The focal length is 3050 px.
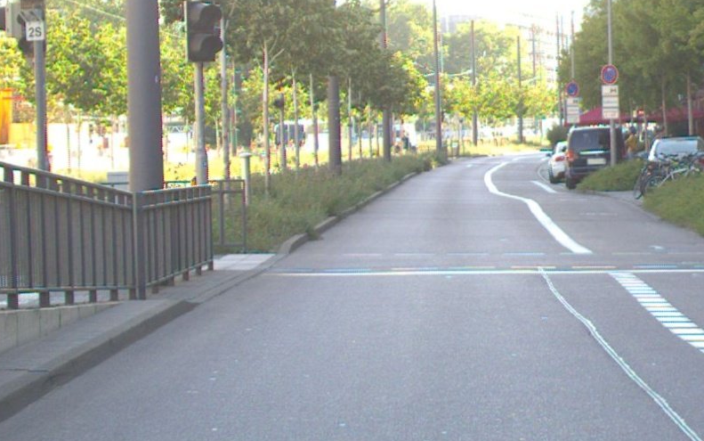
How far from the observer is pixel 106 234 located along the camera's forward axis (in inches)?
945

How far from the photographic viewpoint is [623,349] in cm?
2072

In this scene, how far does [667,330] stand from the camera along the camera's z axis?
22.6m

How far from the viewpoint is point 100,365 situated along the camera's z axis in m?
18.7

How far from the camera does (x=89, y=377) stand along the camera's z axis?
18.1 m

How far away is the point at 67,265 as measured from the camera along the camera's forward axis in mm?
21855

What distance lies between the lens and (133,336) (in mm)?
20648

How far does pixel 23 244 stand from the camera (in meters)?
19.9
